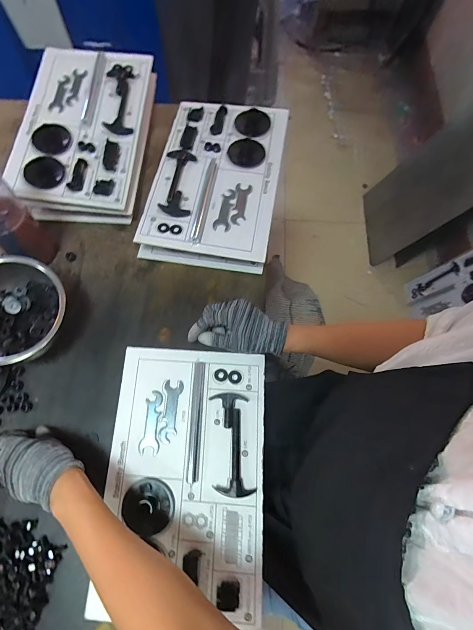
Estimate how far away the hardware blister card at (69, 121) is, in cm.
57.8
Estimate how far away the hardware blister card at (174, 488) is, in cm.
43.7
